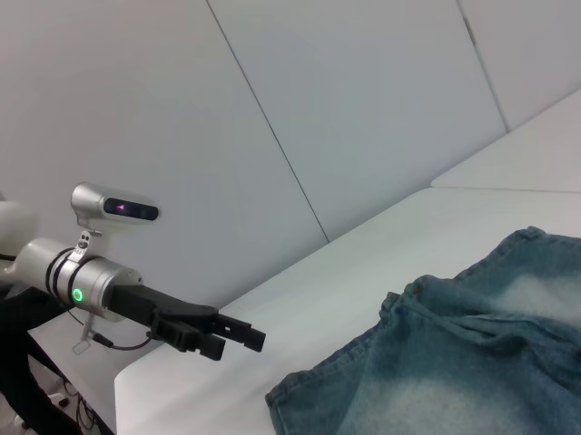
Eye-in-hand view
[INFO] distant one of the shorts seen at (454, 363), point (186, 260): point (186, 260)
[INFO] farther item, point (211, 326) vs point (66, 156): point (66, 156)
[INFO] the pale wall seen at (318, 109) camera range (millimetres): 904
